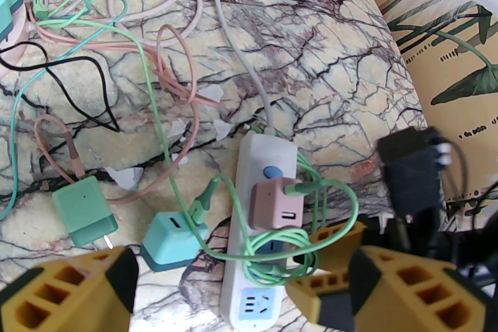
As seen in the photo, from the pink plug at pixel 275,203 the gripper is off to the left.
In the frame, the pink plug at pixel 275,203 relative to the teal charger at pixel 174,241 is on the right.
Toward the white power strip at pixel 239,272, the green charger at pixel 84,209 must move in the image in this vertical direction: down.
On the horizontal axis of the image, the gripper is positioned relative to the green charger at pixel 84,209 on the right.
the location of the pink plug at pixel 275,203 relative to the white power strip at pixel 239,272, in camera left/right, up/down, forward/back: 1 inch right, 3 inches up and 1 inch back
